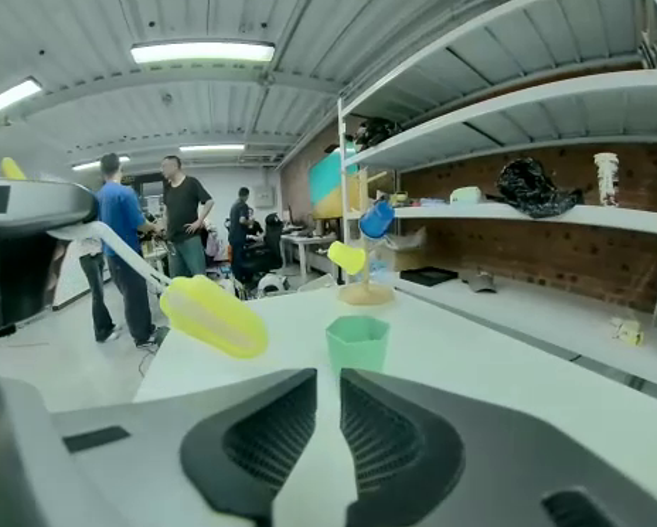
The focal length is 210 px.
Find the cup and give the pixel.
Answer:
[358,339]

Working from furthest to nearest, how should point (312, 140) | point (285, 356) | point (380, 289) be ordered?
point (312, 140) > point (380, 289) > point (285, 356)

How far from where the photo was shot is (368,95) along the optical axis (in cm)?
123.9

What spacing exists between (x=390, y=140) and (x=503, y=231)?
93.9cm

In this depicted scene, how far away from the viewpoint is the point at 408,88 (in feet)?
3.722

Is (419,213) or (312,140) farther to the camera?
(312,140)

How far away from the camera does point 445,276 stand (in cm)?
115.6

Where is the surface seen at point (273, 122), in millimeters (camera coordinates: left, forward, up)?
(1026, 3562, 2666)

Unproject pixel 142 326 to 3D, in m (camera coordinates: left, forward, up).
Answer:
(1.647, 1.498, -0.556)

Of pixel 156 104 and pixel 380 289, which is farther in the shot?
pixel 156 104

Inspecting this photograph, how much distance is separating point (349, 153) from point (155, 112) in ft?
10.582

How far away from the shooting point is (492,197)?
72.3cm

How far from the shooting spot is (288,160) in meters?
4.916

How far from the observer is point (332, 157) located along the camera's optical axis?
2.185 metres

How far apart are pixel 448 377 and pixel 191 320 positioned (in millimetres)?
311

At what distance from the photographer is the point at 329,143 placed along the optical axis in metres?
3.125

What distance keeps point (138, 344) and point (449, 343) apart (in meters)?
2.304

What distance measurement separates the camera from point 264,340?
0.172 meters
